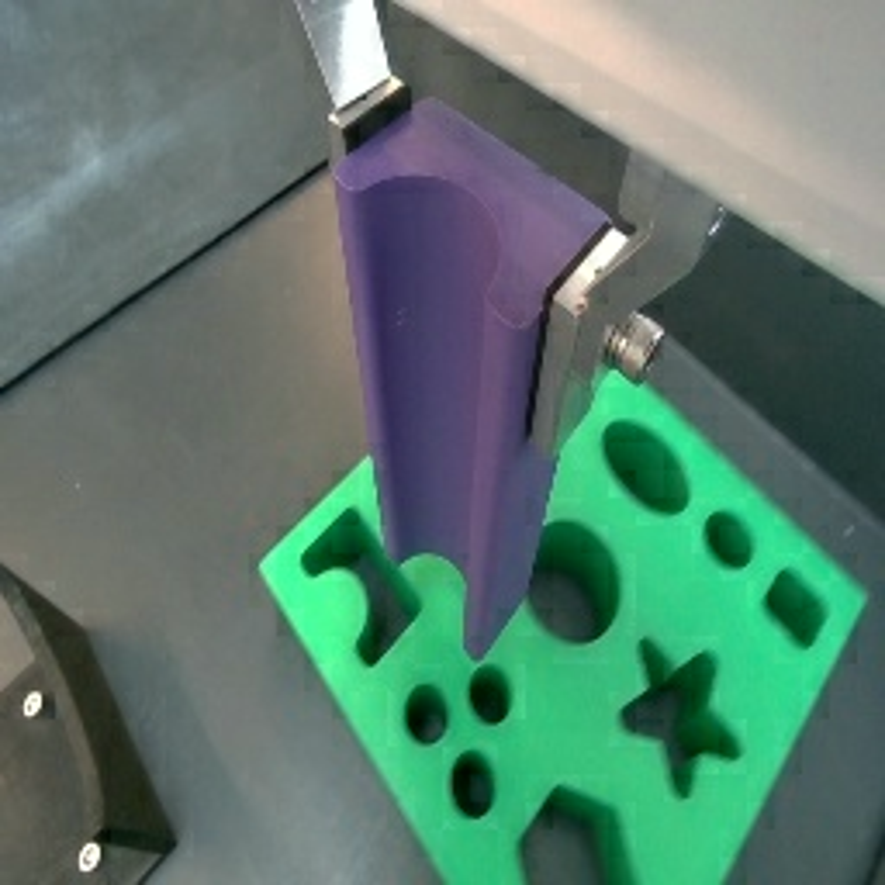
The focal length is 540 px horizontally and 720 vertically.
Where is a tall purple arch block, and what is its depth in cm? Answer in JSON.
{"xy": [454, 240], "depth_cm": 13.2}
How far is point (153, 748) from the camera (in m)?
0.298
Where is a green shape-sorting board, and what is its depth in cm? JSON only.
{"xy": [706, 606], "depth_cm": 27.9}
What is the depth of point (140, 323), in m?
0.427
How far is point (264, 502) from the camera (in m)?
0.360
